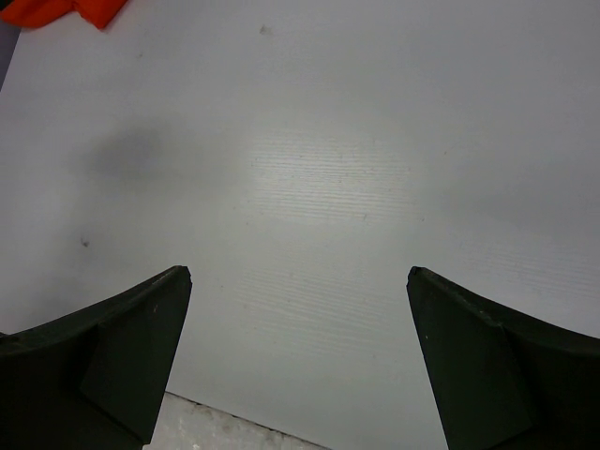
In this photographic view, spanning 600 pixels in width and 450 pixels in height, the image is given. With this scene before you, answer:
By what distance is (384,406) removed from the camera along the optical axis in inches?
12.66

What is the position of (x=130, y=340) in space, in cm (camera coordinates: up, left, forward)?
(-3.2, 4.5, 10.0)

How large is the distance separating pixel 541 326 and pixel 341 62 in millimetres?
385

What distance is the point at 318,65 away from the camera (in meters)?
0.420

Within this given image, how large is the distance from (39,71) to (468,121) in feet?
2.125

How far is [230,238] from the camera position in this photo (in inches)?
16.10

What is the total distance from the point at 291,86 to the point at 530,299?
1.056ft

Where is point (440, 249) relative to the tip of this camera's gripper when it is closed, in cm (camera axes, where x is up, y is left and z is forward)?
(-0.3, -13.0, 18.5)

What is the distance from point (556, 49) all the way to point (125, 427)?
432 millimetres

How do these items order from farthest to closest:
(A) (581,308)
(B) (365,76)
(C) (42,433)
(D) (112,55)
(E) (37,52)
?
(E) (37,52) → (D) (112,55) → (B) (365,76) → (A) (581,308) → (C) (42,433)

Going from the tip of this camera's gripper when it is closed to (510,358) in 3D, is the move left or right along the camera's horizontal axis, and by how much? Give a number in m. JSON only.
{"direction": "right", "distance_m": 0.043}

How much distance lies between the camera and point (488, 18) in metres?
0.365

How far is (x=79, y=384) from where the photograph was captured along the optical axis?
0.252 ft

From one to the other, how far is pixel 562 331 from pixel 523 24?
0.384m

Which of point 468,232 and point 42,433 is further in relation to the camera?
point 468,232

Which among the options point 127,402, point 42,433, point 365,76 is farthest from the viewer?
point 365,76

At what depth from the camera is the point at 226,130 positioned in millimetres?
442

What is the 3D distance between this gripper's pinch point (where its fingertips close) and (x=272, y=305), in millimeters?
237

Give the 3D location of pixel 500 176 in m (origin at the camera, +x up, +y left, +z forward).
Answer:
(0.042, -0.183, 0.331)

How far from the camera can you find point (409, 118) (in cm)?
37.1

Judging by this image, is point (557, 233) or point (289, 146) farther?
point (289, 146)

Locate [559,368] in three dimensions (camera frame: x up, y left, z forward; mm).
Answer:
(-24, -43, 60)

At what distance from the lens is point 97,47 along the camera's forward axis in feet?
1.824

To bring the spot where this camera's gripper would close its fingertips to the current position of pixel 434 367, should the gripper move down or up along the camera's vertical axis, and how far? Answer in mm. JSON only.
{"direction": "down", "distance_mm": 26}

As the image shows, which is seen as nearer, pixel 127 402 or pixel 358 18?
pixel 127 402

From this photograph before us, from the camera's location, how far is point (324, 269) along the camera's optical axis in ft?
1.201

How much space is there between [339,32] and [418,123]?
0.149 metres
